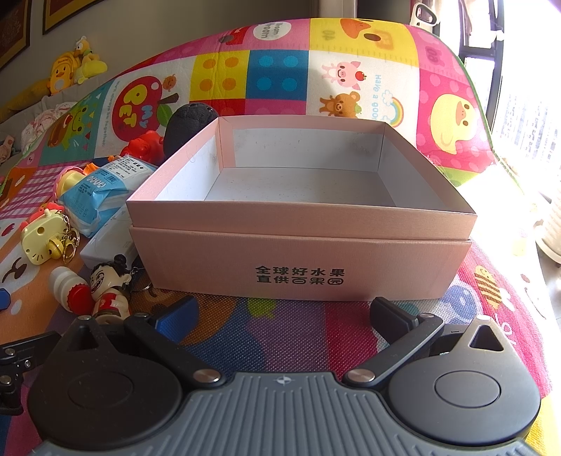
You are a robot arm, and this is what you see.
[INFO] farther from lens, the point at (x=179, y=442) or the open pink box near (x=302, y=246): the open pink box near (x=302, y=246)
[INFO] the point at (x=420, y=278) z-depth: 12.6cm
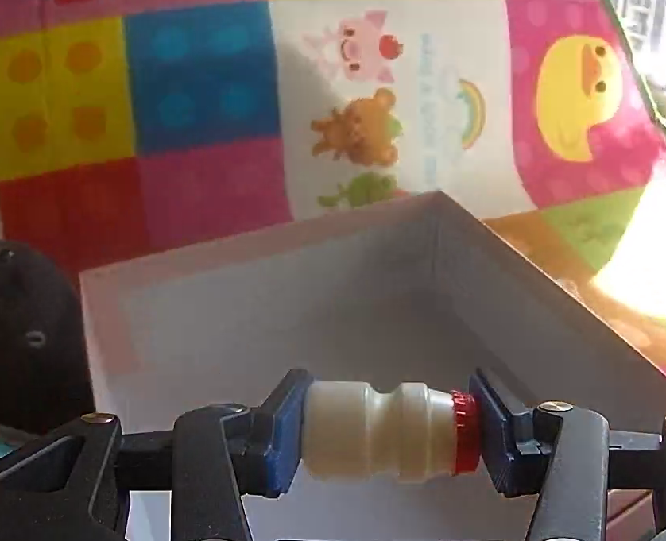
[INFO] farther from lens, the point at (x=488, y=210) or the little bottle near (x=386, y=433): the point at (x=488, y=210)
[INFO] the point at (x=231, y=16) z-depth: 36.9cm
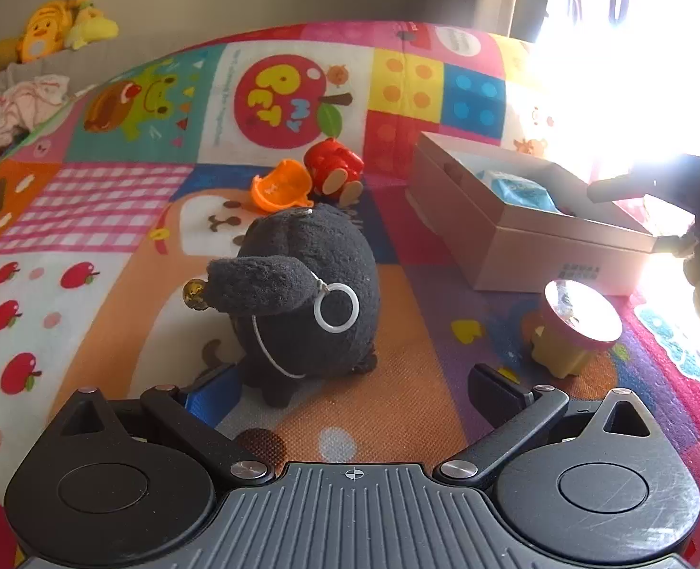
[INFO] farther from lens, the red toy near (x=335, y=166) or the point at (x=490, y=330): the red toy near (x=335, y=166)
[INFO] the shiny pink-rimmed lid near (x=576, y=328) z-depth: 15.5cm
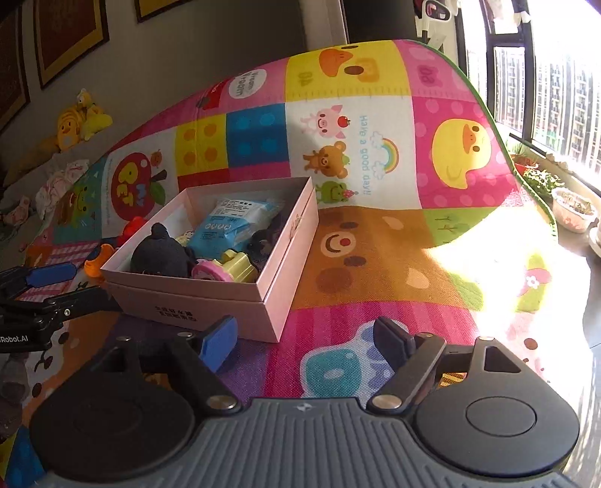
[INFO] farther from lens, the blue packet near (x=233, y=225) or the pink-and-yellow toy near (x=225, y=268): the blue packet
[INFO] the bright patchwork play mat near (x=376, y=240) z-depth: 32.5cm
